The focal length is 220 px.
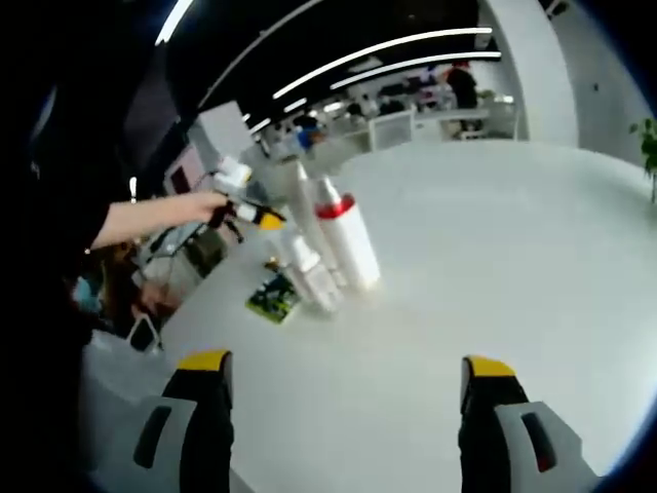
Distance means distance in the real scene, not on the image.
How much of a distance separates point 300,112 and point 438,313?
5.238 meters

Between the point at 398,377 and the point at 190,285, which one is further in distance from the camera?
the point at 190,285

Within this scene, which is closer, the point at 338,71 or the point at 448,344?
the point at 448,344

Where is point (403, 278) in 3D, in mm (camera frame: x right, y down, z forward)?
(83, 29, 281)

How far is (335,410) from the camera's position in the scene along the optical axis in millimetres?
173

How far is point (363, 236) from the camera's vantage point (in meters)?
0.251

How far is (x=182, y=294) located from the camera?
4.421 ft

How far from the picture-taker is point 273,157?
3.235m

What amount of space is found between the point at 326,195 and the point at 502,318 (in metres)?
0.230

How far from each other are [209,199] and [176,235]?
43.4cm

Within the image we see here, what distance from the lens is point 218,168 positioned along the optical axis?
35.0 cm

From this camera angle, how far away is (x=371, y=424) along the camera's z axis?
0.495 ft

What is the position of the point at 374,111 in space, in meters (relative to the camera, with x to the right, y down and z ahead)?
(0.676, -3.026, 3.775)

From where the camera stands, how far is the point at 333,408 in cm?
17.5

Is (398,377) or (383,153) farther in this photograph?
(383,153)

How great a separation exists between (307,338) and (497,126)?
86.67 inches

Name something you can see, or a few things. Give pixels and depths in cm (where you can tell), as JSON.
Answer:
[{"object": "taller slim white bottle", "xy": [306, 205], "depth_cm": 24.4}, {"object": "flat green sachet", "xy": [272, 296], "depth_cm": 34.7}, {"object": "small white bottle", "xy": [311, 272], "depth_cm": 23.4}, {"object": "red band", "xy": [337, 209]}]

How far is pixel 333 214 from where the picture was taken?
0.739 ft
